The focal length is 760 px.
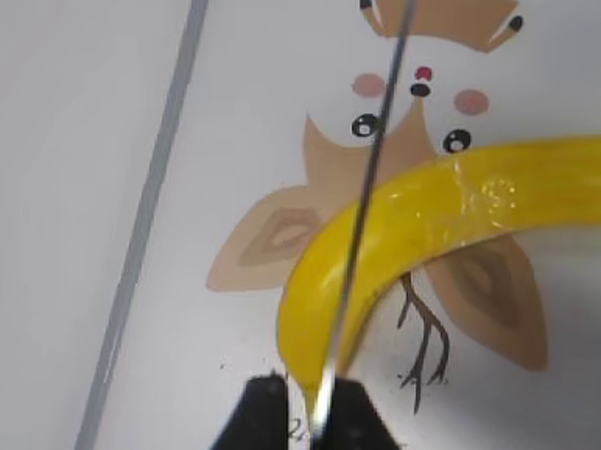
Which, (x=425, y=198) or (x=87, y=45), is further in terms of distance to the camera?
(x=87, y=45)

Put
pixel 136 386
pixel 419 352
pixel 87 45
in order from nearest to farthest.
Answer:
pixel 419 352 < pixel 136 386 < pixel 87 45

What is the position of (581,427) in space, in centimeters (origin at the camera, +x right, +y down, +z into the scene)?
(10.4, 7.5, 28.5)

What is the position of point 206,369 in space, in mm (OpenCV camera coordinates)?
(-39, 60, 316)

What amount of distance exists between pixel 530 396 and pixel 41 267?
215 mm

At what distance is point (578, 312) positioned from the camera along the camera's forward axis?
291 millimetres

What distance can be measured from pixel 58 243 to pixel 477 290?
0.184 meters

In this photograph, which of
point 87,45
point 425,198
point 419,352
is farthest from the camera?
point 87,45

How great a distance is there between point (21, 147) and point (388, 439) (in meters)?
0.297

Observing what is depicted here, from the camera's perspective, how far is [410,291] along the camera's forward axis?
30.4 cm

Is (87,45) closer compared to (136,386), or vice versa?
(136,386)

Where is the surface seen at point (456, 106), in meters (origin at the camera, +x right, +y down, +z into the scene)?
(0.063, -0.048, 0.311)

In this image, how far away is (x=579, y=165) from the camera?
0.268 metres

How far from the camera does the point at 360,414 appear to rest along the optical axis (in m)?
0.104

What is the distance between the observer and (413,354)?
300mm

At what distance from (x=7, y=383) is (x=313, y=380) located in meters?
0.146

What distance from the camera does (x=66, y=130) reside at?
1.146 ft

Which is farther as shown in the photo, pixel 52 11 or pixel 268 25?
pixel 52 11

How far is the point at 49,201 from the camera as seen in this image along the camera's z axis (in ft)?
1.137

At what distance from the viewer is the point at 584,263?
0.961 ft

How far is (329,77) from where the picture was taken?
12.73 inches

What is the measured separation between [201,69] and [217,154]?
4.0 centimetres

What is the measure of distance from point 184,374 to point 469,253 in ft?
0.417
